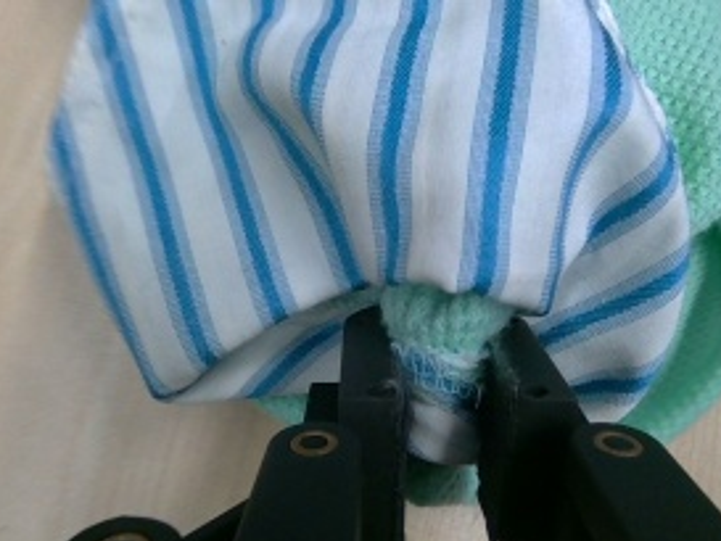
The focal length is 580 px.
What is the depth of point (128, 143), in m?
0.09
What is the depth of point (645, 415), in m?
0.12
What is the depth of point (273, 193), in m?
0.09
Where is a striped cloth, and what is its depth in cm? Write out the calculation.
Position in the image: (315, 151)
Opposite edges: (69, 209), (685, 209)
Size in pixels = 685 - 69 = 616 px
Actual size ≈ 9.4 cm
Distance from the camera = focal length × actual size / size in pixels = 580 × 9.4 / 616 = 8.9 cm
